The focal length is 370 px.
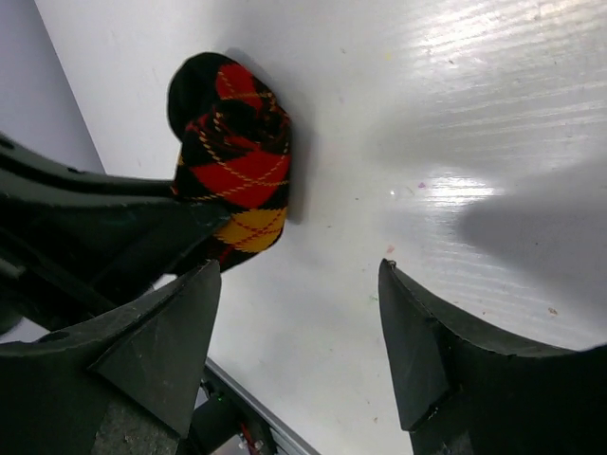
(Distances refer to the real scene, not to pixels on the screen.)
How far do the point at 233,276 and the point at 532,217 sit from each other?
28.6 cm

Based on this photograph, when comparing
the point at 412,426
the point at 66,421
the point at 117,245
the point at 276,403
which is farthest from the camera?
the point at 276,403

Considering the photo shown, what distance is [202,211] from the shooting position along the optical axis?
0.205 meters

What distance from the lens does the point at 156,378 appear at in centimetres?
9.0

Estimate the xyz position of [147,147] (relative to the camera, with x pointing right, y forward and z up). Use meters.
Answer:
(-0.182, 0.412, 0.087)

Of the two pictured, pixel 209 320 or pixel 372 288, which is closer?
pixel 209 320

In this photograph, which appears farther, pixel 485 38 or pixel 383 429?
pixel 383 429

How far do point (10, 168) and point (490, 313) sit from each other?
23.2cm

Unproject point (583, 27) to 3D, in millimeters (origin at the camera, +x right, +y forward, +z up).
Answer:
(72, 98, 53)

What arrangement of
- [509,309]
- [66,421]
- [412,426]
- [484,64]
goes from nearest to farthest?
[66,421]
[412,426]
[484,64]
[509,309]

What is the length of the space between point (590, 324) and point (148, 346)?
0.139m

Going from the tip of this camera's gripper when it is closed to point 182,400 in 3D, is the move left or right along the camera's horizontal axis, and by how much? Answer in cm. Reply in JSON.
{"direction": "left", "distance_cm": 3.2}

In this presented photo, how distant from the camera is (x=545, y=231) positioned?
4.94 inches

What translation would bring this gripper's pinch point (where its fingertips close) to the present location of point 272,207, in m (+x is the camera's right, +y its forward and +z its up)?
(-0.017, 0.065, 0.029)

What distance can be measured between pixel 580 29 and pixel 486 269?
3.39 inches

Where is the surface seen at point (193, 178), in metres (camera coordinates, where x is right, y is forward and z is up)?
(-0.061, 0.193, 0.024)

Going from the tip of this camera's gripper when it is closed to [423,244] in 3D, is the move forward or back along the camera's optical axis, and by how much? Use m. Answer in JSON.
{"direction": "forward", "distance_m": 0.019}

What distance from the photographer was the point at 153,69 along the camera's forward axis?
31.9 cm

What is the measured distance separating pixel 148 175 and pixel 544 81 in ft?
1.429

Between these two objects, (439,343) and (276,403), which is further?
(276,403)

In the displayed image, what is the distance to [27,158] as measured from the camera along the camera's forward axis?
0.187 m

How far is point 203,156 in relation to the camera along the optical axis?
0.611 ft

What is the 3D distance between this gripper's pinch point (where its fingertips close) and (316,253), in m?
0.088

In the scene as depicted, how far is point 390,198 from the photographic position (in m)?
0.173

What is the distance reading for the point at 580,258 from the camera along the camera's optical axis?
0.394 ft

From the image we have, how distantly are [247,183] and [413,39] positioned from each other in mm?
105

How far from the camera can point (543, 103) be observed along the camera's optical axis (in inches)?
4.39
